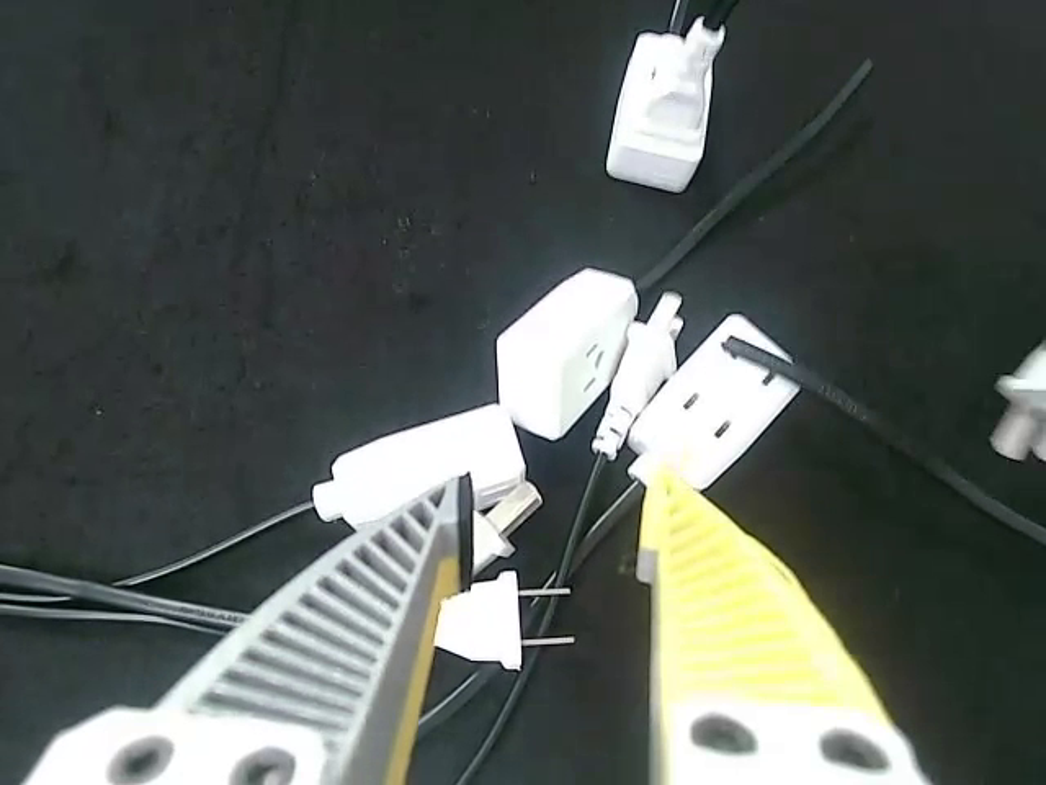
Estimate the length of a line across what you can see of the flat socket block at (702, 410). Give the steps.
Real size ≈ 2.9 cm
Edges: (669, 380), (746, 449)
Apparent size = √((746 - 669)² + (449 - 380)²) = 103 px
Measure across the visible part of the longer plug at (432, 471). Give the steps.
Real size ≈ 5.6 cm
Edges: (316, 506), (518, 446)
Apparent size = √((518 - 316)² + (506 - 446)²) = 211 px
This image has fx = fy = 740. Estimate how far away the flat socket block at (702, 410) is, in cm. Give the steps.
Depth = focal length · real size / apparent size = 740 · 2.9 / 103 = 20.8 cm
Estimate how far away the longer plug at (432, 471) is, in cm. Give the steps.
Depth = focal length · real size / apparent size = 740 · 5.6 / 211 = 19.6 cm
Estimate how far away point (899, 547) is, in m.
0.225
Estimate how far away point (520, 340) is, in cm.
20.0
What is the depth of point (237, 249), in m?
0.240
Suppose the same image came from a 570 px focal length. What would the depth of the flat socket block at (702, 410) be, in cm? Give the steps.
Depth = focal length · real size / apparent size = 570 · 2.9 / 103 = 16.0 cm
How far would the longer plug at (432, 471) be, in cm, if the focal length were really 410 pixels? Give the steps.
Depth = focal length · real size / apparent size = 410 · 5.6 / 211 = 10.9 cm
